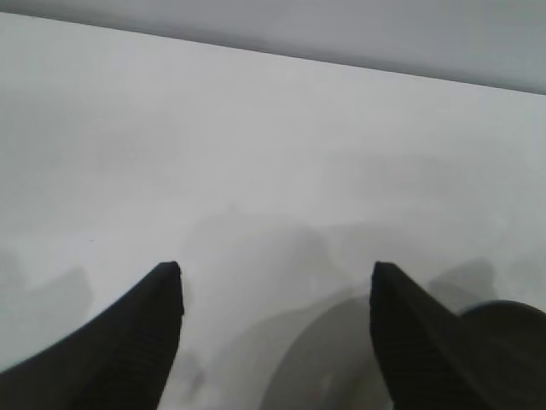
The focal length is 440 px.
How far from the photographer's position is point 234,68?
34.2 centimetres

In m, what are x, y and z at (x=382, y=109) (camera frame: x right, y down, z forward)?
(0.099, -0.080, 0.419)

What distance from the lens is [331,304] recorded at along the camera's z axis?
12.47 inches

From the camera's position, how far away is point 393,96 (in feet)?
1.42

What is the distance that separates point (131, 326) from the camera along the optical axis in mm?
86

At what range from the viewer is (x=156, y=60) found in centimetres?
30.8

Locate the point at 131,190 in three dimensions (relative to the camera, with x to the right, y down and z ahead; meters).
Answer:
(-0.089, -0.002, 0.269)

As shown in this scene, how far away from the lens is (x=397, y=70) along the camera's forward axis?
1.527 ft

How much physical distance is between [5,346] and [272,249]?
0.16 meters

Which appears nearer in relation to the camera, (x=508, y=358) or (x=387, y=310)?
(x=508, y=358)

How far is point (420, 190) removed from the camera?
0.41 meters

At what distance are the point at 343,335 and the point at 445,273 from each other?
129mm

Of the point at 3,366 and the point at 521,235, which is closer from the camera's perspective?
the point at 3,366

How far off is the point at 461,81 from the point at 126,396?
1.735ft

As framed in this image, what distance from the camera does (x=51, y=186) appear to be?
246 millimetres

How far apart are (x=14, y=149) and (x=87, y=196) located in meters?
0.04

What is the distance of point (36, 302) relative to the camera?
0.23 m

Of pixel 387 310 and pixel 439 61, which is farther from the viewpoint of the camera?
pixel 439 61

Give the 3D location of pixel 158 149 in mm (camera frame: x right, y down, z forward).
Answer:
(-78, -28, 287)

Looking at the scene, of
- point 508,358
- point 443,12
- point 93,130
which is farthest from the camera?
point 443,12

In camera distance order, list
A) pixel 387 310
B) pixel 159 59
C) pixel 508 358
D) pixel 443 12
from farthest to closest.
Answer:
1. pixel 443 12
2. pixel 159 59
3. pixel 387 310
4. pixel 508 358

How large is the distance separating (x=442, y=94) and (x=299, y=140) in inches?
8.45

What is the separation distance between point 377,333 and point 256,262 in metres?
0.18
